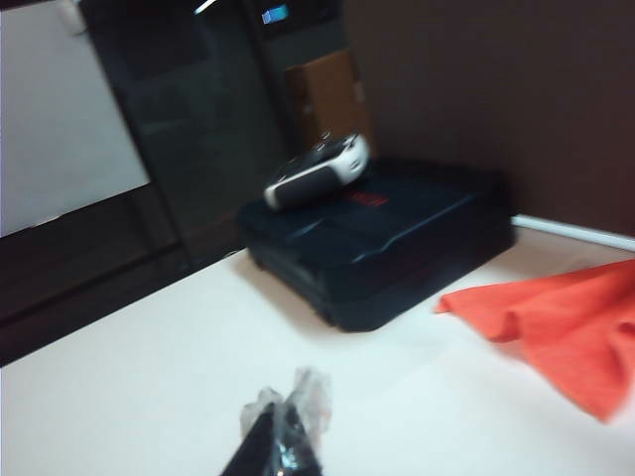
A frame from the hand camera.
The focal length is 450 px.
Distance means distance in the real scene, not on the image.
What's the straight distance from the point at x=394, y=64 over to the point at x=205, y=66? Round it. Don't use digits.
Two hundred sixteen centimetres.
Distance between the point at x=64, y=324 and the point at x=601, y=115 please
Round it. Don't use digits.
Two hundred fifty-eight centimetres.
Camera-to-point at x=162, y=209 range? Round it. Don't use digits.
Two hundred fifty-three centimetres.
Which sits in front relative to the camera, the point at x=337, y=39 or the point at x=64, y=324?
The point at x=64, y=324.
Need to know the nearer one: the point at x=205, y=66 or the point at x=394, y=64.
The point at x=394, y=64.
what depth is the point at x=570, y=255 at
Round it. Don't use digits.
Fifty-one centimetres.
Find the depth of the point at x=601, y=115. Round it. Don't use digits.
Forty-three centimetres.
